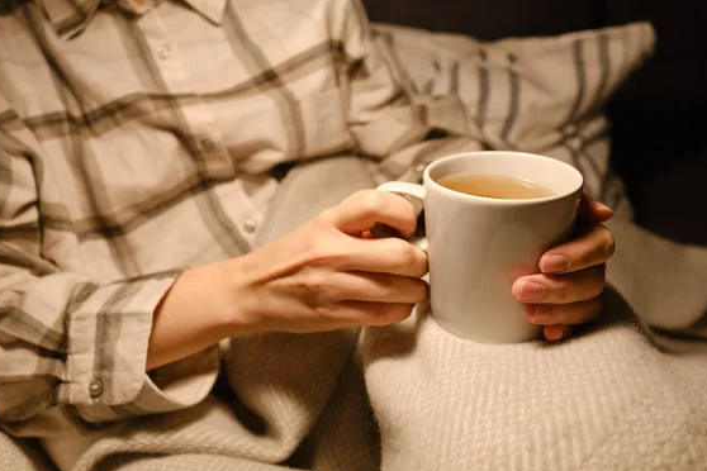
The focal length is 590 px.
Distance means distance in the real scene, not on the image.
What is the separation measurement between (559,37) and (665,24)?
0.59ft

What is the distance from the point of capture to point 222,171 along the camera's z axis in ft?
2.50

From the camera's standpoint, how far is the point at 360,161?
88 cm

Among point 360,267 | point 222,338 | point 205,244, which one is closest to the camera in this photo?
point 360,267

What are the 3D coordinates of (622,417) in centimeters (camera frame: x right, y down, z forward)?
(18, 12, 40)

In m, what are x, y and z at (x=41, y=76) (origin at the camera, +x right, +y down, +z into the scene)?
(-0.37, -0.19, 0.70)

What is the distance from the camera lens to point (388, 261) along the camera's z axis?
475 millimetres

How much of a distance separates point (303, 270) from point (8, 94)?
43 centimetres

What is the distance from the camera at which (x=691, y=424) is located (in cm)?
39

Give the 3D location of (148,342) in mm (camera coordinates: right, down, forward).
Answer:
(-203, 106, 586)

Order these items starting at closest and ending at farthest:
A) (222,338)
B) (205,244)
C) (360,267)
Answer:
(360,267) → (222,338) → (205,244)

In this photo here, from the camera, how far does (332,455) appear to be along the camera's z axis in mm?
618

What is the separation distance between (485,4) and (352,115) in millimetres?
382

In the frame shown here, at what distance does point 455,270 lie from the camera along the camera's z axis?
1.45 feet

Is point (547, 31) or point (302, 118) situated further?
point (547, 31)

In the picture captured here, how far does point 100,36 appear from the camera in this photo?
736 mm

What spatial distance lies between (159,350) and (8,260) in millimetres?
191

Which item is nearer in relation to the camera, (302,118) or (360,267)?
(360,267)

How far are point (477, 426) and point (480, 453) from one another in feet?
0.07

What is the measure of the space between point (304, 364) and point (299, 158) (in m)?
0.31

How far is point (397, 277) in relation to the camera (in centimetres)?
50

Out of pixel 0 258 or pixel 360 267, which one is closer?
pixel 360 267

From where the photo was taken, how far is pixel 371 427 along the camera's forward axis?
624 millimetres
